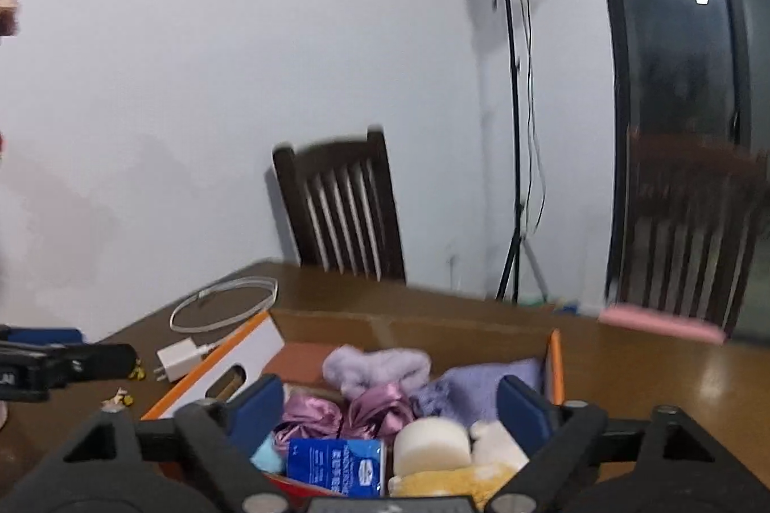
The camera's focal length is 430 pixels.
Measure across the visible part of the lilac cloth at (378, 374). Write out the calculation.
Physical span ≈ 10.2 cm
Edges: (323, 371), (428, 377)
Apparent span = sqrt((428 - 323)^2 + (377 - 371)^2) = 105 px
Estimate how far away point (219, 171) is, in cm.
75.7
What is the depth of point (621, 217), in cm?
165.1
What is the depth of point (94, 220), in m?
0.558
